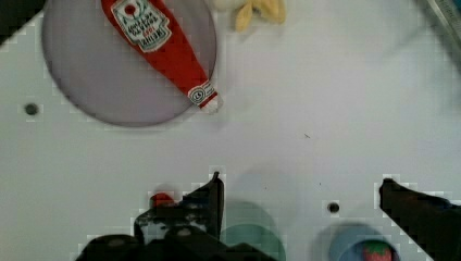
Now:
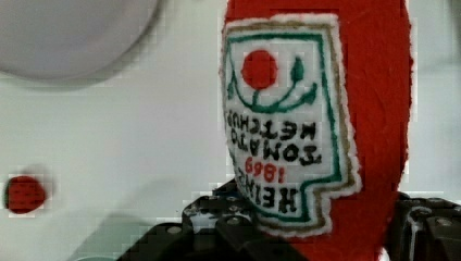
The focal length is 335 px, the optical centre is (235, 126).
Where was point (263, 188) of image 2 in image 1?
moved
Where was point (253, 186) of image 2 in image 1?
moved
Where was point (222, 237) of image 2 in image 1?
on the gripper
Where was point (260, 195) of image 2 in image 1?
moved
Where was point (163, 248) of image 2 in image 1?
on the gripper
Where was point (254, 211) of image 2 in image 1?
on the gripper
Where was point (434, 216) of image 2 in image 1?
on the gripper
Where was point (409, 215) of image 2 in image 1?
on the gripper
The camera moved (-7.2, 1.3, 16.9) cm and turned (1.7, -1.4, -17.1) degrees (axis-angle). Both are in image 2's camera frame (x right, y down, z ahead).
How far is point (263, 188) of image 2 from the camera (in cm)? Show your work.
Same point in image 1: it moved, so can't triangulate
Estimated depth ≈ 10.9 cm
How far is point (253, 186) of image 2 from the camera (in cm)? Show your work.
Same point in image 1: it moved, so can't triangulate
Estimated depth ≈ 11.1 cm
